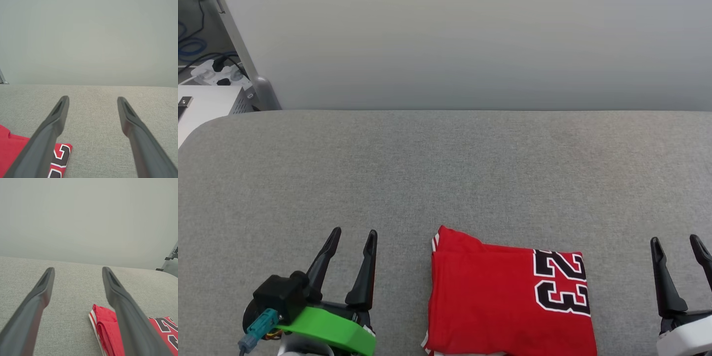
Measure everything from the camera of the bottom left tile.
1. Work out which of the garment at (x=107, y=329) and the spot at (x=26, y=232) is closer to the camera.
the garment at (x=107, y=329)
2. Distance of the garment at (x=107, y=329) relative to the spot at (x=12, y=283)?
9.8 inches
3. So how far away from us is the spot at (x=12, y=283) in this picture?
11.4 inches
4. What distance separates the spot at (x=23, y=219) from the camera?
22.0 inches
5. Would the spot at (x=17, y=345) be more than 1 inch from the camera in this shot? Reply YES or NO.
YES
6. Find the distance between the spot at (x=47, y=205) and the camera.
21.7 inches
